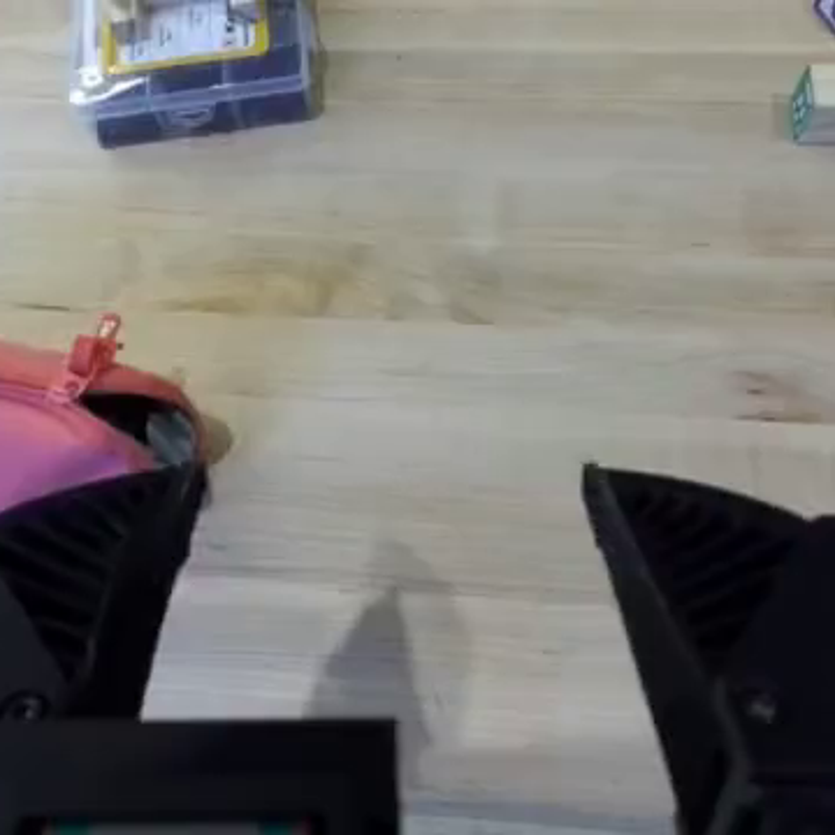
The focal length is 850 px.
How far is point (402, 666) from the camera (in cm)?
36.9
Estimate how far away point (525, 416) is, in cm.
41.0
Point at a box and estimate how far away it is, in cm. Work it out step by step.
Position in the image: (156, 91)
Opposite edges: (75, 74), (314, 74)
Size in the image = 314 − 75 = 239 px
Real size ≈ 13.4 cm
Depth = focal length × real size / size in the image = 850 × 13.4 / 239 = 47.7 cm
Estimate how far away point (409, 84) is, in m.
0.498
